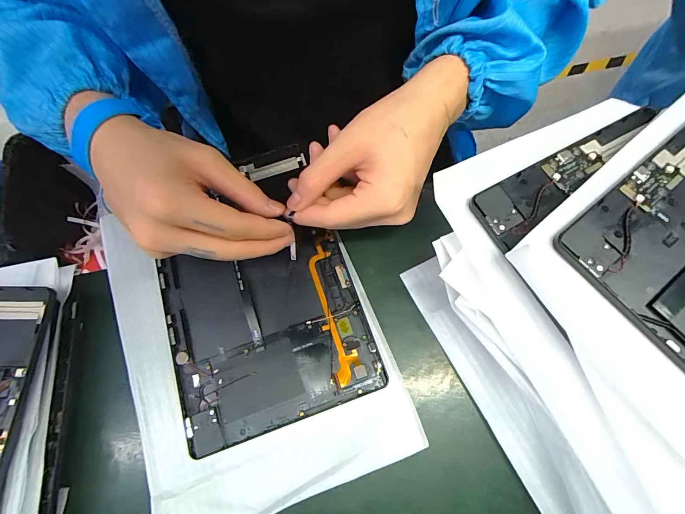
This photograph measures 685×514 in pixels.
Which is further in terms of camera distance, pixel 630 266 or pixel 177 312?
pixel 177 312

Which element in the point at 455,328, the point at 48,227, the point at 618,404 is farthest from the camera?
the point at 48,227

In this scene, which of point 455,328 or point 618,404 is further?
point 455,328

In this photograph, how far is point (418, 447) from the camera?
24.6 cm

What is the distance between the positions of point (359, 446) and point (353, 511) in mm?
42

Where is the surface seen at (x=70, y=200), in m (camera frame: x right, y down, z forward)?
(-0.515, -0.108, 0.638)

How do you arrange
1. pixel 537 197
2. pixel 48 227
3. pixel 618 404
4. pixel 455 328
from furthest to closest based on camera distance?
pixel 48 227 → pixel 455 328 → pixel 537 197 → pixel 618 404

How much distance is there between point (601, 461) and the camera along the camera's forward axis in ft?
0.589

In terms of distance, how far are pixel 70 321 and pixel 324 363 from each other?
0.672 ft

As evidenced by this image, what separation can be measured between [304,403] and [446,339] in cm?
12.2

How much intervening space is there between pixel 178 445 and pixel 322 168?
22.7cm

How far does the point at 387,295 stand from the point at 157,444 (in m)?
0.208

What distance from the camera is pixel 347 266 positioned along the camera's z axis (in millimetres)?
289

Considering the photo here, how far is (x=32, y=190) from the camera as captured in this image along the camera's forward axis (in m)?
0.572

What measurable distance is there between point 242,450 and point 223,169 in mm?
202

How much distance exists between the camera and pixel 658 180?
204 millimetres

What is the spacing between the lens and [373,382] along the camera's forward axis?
0.840ft

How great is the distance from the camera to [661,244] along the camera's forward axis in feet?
0.630

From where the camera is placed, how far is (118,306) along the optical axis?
0.283 metres

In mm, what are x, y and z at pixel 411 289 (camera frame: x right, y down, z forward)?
(59, 27, 286)

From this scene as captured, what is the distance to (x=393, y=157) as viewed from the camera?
221 mm

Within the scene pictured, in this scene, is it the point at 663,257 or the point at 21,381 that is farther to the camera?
the point at 21,381

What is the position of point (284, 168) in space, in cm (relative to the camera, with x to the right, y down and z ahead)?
(-5.7, -8.7, 32.8)
